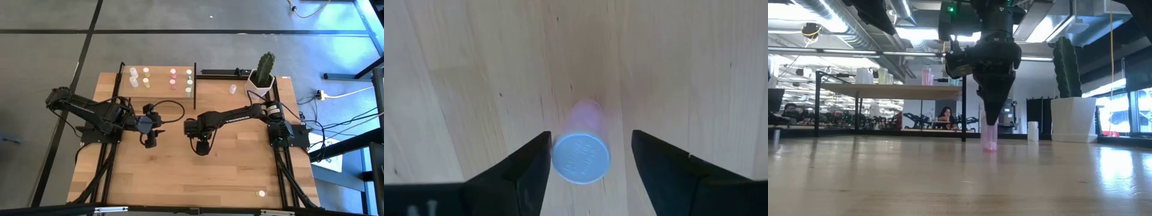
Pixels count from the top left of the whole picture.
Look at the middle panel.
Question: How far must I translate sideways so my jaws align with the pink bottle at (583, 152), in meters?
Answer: My estimate is 0.007 m to the left.

